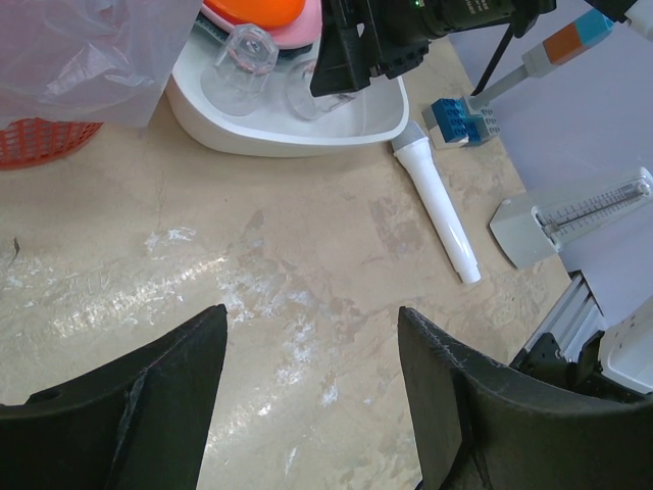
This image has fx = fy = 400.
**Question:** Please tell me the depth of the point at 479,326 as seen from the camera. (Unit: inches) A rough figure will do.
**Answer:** 22 inches.

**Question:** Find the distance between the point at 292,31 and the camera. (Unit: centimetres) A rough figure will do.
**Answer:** 46 centimetres.

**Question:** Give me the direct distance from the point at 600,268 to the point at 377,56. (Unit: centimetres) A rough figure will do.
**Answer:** 64 centimetres.

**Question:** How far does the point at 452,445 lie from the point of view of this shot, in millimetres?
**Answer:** 85 millimetres.

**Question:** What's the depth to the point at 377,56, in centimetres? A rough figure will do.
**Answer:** 34 centimetres.

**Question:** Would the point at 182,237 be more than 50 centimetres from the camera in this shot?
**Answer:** Nope.

